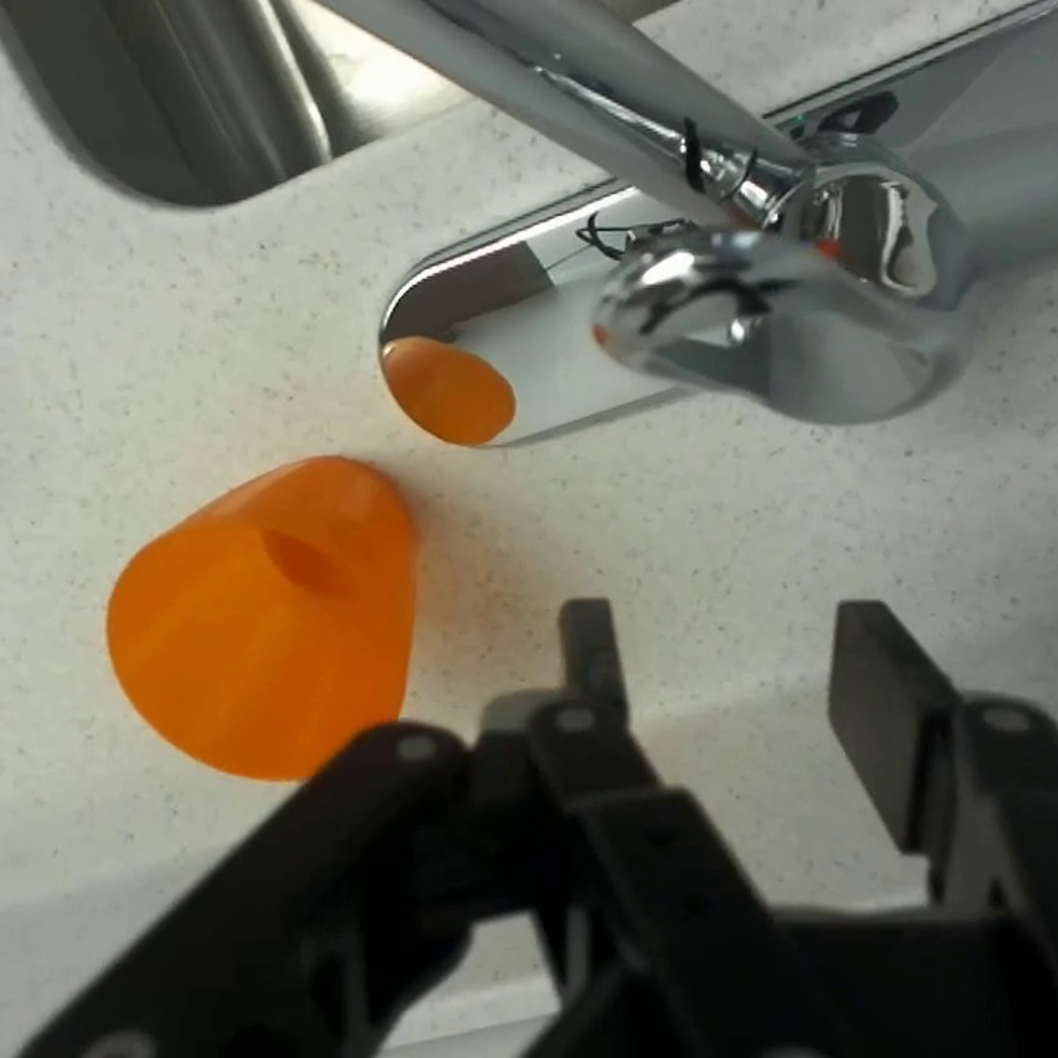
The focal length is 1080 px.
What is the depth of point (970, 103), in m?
0.263
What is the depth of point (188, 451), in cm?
33.4
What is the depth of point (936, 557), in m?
0.323
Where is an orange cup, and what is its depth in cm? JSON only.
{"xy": [266, 634], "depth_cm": 32.1}
